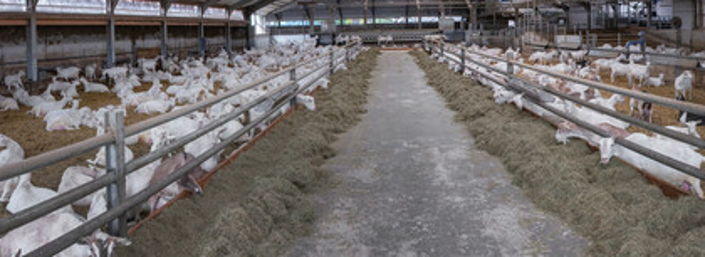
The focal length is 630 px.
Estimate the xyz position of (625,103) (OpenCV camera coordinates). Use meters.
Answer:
(6.11, -0.56, 13.51)

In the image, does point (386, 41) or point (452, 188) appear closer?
point (452, 188)

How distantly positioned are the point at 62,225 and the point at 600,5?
52.5 m

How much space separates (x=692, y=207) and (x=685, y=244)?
64 centimetres

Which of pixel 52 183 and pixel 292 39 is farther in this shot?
pixel 292 39

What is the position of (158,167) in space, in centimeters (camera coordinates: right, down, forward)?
(-194, 39, 668)

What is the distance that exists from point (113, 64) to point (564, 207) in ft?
81.9

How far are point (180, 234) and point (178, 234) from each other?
0.05 ft

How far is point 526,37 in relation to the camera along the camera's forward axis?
36.8 meters

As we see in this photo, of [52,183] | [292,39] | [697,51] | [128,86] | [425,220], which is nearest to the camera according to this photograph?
[425,220]

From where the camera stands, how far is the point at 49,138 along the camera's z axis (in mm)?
11725

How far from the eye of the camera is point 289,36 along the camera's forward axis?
6133 cm

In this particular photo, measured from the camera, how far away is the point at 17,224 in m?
3.65

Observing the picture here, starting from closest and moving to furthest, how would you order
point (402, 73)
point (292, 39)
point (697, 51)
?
point (402, 73)
point (697, 51)
point (292, 39)

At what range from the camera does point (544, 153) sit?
690cm

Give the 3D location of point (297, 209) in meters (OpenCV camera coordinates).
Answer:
(-0.47, 0.71, 5.65)

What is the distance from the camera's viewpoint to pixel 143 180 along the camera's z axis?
21.5ft

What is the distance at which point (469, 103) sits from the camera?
11.9 meters

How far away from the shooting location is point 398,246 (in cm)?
480

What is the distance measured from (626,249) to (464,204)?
74.1 inches

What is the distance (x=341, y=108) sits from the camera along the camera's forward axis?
11.7 meters

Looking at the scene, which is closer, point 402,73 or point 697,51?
point 402,73

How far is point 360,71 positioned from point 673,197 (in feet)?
55.5
